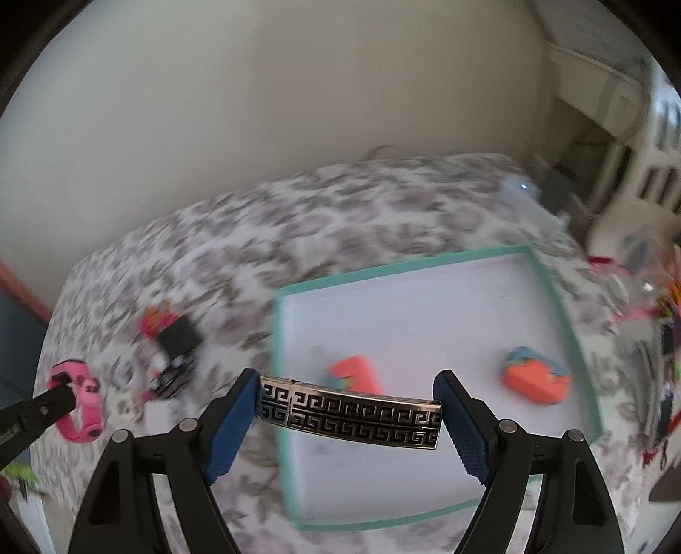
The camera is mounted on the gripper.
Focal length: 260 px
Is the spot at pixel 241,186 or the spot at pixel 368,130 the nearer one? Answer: Looks like the spot at pixel 368,130.
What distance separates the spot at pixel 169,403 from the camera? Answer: I'd estimate 8.7 in.
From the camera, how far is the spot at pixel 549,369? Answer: That's 7.1 in.
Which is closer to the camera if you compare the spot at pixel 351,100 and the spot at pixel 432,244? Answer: The nearer one is the spot at pixel 432,244.
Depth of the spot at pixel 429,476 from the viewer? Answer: It's about 7.0 in away.
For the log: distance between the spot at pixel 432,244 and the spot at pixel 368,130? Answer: About 10.2 in apart.
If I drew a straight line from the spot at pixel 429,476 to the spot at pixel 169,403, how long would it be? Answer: approx 10.5 in
